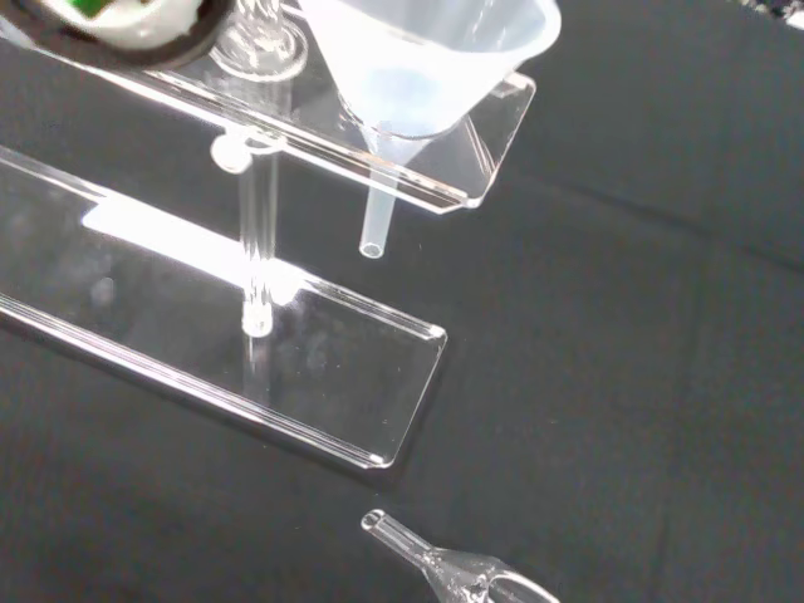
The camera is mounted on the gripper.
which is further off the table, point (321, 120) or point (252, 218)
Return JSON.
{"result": "point (321, 120)"}
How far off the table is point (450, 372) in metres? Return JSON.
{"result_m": 0.000}
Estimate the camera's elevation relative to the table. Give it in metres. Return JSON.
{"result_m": 0.364}
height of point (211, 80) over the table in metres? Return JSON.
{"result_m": 0.184}
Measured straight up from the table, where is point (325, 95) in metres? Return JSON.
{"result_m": 0.185}
